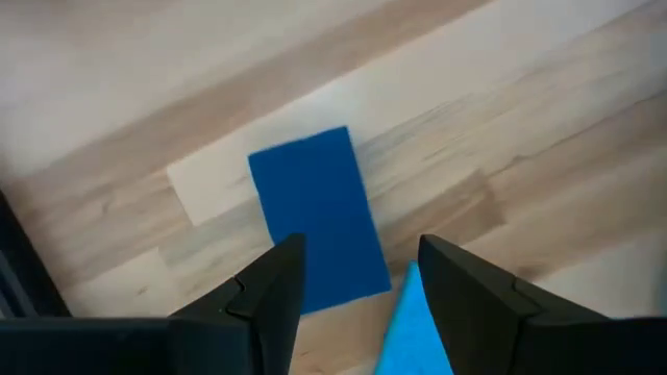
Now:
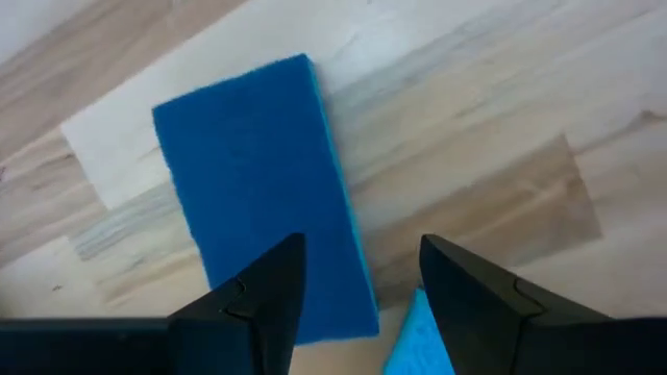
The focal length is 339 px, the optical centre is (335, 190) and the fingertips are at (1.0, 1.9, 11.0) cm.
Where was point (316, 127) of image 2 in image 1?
[351, 167]
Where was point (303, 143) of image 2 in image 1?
[344, 175]
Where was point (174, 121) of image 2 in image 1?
[264, 164]
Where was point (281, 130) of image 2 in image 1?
[331, 169]
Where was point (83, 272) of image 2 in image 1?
[167, 276]
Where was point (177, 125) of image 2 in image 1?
[266, 166]
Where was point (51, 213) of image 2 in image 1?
[147, 230]
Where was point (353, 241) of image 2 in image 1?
[374, 231]
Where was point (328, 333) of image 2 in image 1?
[349, 296]
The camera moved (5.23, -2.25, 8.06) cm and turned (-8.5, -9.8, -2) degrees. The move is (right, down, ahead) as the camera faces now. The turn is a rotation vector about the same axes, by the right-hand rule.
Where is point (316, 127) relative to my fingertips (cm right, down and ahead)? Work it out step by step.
Same point in image 1: (351, 167)
Lens distortion: small
With the camera's turn undone = (351, 167) rotated by (8.5, 9.8, 2) degrees = (413, 116)
Parallax in x = 413 - 316 = 97 px
Pixels from centre = 413 - 335 = 78 px
Depth = (focal length × move right - pixels from centre × move ahead) / parallax = (339 × 5.23 - 78 × 8.06) / 97 = (1772.97 - 628.68) / 97 = 1144.29 / 97 = 11.8 cm
Right of the camera = (x - centre x) × depth / focal length = (316 - 335) × 11.8 / 339 = -0.7 cm
Down from the camera = (y - centre y) × depth / focal length = (127 - 190) × 11.8 / 339 = -2.2 cm
Offset = (right, down, depth) - fingertips = (-0.7, -2.2, 11.8) - (1.0, 1.9, 11.0) = (-1.7, -4.1, 0.8) cm
Between the fingers? no
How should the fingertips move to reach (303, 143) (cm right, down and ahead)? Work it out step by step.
Same point in image 1: (344, 175)
Lens distortion: small
With the camera's turn undone = (344, 175) rotated by (8.5, 9.8, 2) degrees = (405, 124)
Parallax in x = 405 - 303 = 102 px
Pixels from centre = 405 - 335 = 70 px
Depth = (focal length × move right - pixels from centre × move ahead) / parallax = (339 × 5.23 - 70 × 8.06) / 102 = (1772.97 - 564.2) / 102 = 1208.77 / 102 = 11.9 cm
Right of the camera = (x - centre x) × depth / focal length = (303 - 335) × 11.9 / 339 = -1.1 cm
Down from the camera = (y - centre y) × depth / focal length = (143 - 190) × 11.9 / 339 = -1.6 cm
Offset = (right, down, depth) - fingertips = (-1.1, -1.6, 11.9) - (1.0, 1.9, 11.0) = (-2.1, -3.5, 0.9) cm
Between the fingers? no
